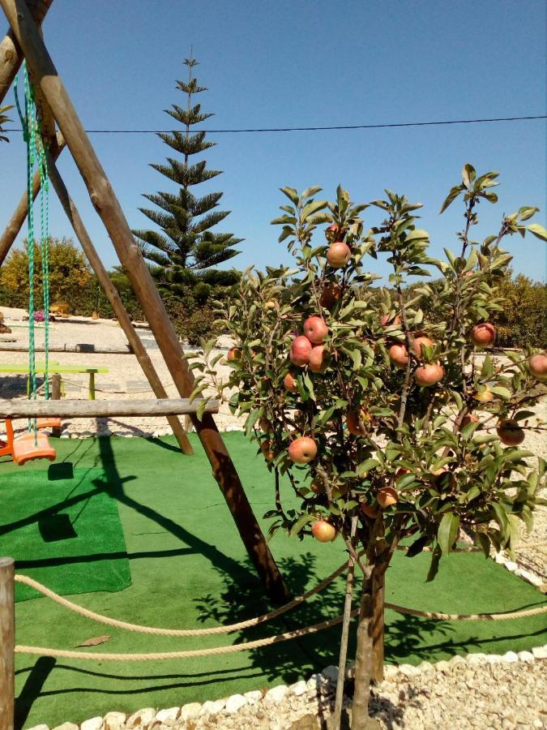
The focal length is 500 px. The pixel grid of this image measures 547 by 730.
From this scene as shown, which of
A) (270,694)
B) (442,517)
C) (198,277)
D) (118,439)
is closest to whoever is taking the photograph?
(442,517)

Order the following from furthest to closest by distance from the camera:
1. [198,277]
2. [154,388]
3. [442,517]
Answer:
[198,277]
[154,388]
[442,517]

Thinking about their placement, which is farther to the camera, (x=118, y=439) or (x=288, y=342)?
(x=118, y=439)

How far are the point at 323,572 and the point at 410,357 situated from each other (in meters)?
2.79

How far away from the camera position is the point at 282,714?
248 centimetres

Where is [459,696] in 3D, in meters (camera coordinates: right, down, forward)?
(0.99, 1.76, 2.67)

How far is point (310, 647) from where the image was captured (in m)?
3.05

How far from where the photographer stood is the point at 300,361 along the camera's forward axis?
1.79m

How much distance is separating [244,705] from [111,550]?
213cm

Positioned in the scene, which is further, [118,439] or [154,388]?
[118,439]

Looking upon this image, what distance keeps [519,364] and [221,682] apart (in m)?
2.31

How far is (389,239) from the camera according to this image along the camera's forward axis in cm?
187

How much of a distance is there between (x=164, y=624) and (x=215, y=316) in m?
17.6

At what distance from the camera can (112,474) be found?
6176 millimetres

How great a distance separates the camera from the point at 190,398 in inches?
99.3

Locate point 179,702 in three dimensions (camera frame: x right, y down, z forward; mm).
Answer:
(-479, 1717, 2562)

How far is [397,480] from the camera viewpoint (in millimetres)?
1771

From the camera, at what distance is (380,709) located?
8.29 ft

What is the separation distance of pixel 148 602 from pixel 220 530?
135 centimetres

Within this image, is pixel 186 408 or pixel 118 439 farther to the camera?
pixel 118 439

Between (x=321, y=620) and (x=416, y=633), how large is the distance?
0.62 metres

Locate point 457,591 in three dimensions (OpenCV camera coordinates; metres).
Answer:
(1.41, 1.73, 3.84)

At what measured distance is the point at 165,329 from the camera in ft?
10.3
